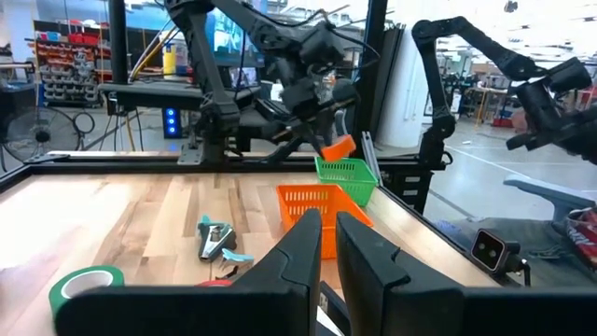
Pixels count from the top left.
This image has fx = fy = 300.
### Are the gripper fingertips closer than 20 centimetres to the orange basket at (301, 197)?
No.

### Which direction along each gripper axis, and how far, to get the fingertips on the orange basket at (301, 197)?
Left: 1.1 centimetres / down: 16.6 centimetres / forward: 38.0 centimetres.

